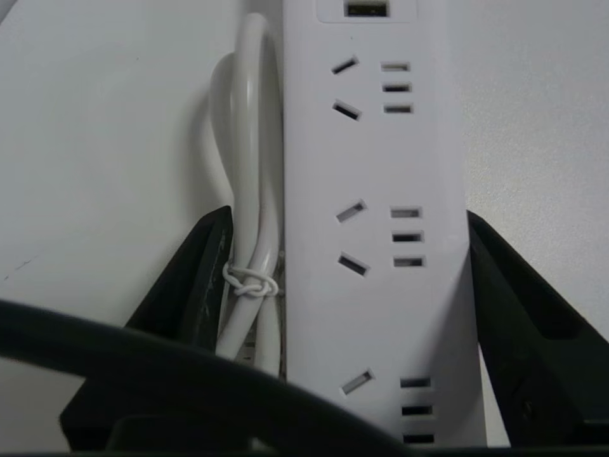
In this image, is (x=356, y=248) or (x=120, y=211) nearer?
(x=356, y=248)

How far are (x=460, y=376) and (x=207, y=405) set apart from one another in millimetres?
64

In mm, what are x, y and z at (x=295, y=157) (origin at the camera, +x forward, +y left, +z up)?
(108, 2, 19)

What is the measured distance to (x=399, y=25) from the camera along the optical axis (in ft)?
0.374

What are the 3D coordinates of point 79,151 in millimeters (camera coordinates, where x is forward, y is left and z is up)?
(141, 77, 27)

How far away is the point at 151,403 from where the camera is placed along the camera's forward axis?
64mm

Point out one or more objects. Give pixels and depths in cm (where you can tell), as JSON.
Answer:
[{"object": "white power strip", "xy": [379, 165], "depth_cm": 10.7}, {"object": "bundled cord", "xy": [248, 159]}]

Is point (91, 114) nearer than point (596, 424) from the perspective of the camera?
No

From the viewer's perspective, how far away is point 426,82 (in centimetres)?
11.2

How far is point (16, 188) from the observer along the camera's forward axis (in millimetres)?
138

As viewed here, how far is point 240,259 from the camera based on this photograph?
10.9cm

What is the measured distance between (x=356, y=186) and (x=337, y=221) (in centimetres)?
1.0

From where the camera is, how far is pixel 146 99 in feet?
0.474

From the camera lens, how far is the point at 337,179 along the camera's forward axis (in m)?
0.107

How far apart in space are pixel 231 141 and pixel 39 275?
0.079 metres

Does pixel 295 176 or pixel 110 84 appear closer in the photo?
pixel 295 176

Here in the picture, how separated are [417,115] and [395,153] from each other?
0.041ft

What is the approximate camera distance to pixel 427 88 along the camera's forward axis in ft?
0.365
